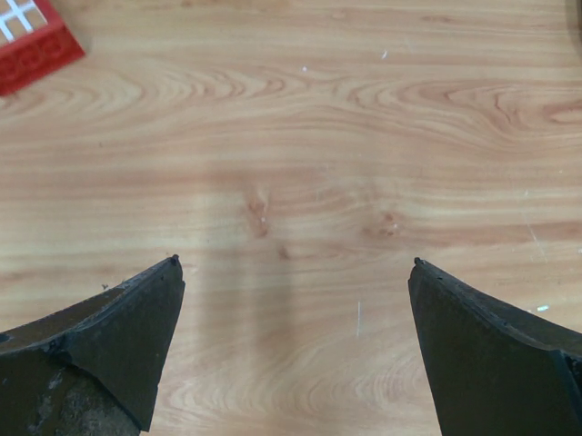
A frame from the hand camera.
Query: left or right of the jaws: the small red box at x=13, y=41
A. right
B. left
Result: B.
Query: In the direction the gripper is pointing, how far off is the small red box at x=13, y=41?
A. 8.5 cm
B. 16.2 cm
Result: B.
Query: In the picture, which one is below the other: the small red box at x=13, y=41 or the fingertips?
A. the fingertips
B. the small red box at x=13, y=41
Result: A.
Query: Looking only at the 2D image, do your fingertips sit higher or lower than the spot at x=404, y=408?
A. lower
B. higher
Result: B.
